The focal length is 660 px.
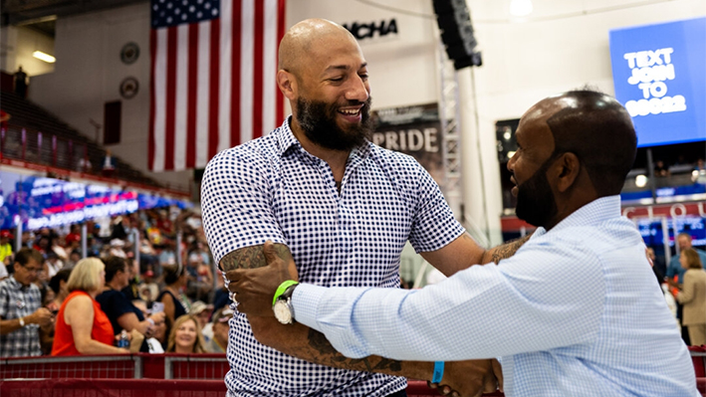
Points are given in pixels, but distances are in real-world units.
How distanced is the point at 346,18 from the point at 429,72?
100 inches

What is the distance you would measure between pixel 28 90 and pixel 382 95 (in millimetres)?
14147

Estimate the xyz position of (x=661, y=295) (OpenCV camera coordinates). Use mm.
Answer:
(588, 184, 1258)

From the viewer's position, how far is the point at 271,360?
1.56 metres

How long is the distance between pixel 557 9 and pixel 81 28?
15217mm

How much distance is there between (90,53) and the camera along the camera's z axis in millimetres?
21344

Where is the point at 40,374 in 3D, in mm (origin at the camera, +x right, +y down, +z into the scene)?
(-1997, 1126, 4219)

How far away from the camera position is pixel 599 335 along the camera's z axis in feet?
3.81

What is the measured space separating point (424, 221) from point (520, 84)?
12611 mm

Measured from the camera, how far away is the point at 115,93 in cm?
2117

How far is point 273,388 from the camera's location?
5.10 ft

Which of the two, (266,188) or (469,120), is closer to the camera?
(266,188)

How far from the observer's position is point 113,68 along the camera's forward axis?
2119 centimetres

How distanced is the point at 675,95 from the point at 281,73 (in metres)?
10.8

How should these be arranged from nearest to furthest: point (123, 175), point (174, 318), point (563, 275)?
point (563, 275) → point (174, 318) → point (123, 175)

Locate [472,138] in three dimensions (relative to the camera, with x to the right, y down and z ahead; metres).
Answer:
(2.53, -1.27, 14.01)

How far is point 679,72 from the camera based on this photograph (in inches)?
435

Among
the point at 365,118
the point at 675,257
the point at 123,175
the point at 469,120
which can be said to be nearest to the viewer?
the point at 365,118

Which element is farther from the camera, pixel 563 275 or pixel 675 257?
pixel 675 257

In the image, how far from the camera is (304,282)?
5.26 ft

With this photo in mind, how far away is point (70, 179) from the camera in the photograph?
15828mm

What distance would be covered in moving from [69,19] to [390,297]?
23.3 metres

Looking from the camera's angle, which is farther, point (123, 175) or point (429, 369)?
point (123, 175)
